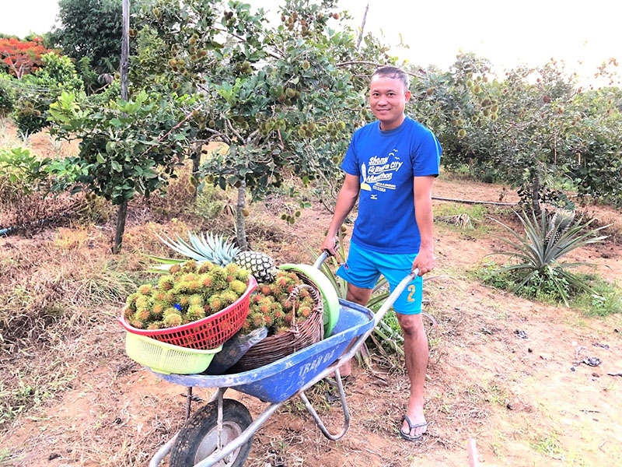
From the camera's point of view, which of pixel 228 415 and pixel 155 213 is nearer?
pixel 228 415

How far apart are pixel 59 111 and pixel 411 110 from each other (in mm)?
2589

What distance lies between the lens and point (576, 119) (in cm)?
559

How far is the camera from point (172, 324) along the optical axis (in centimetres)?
144

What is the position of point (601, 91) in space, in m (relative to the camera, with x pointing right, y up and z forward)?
(5.07, 2.48, 7.76)

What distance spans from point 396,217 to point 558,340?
227cm

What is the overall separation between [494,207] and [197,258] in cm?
709

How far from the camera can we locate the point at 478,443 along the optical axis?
2459mm

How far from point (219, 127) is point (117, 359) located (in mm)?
1822

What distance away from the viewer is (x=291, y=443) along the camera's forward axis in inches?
93.0

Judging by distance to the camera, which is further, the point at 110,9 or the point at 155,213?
the point at 110,9

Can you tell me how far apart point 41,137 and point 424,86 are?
8.40 m

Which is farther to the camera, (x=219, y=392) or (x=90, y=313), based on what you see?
(x=90, y=313)

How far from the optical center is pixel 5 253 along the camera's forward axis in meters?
3.94

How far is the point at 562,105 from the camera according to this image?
5895 mm

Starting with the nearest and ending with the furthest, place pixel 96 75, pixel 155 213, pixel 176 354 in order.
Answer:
1. pixel 176 354
2. pixel 155 213
3. pixel 96 75

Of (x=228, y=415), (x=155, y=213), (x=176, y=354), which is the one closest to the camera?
(x=176, y=354)

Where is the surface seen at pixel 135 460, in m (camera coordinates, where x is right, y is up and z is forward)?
(-0.85, -1.10, 2.16)

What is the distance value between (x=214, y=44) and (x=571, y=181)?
5560 millimetres

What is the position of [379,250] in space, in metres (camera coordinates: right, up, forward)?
(0.38, -0.09, 2.45)

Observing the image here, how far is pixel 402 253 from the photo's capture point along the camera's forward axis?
239 cm

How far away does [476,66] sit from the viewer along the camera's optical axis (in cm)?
300

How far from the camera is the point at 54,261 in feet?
12.7
